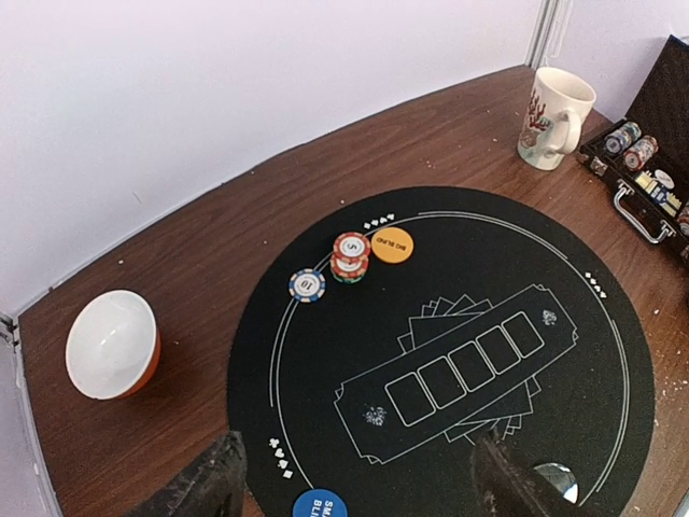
Operator question: how far should I jog the arm left/right and up/down to center on the blue disc at (319, 501)? Answer in inches. No need to be exact.
1 inch left, then 8 inches down

What is the projected distance from the fingertips to the white-and-orange bowl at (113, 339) along the approach direction? Answer in inches. No need to be exact.
8 inches

Sideways, where's the white-and-orange bowl compared to the fingertips? Answer in inches. No need to be exact.
11 inches left

Along the approach axis, how far is the blue disc at (319, 501) ahead of the jaws? Answer in inches. No need to be exact.
4 inches

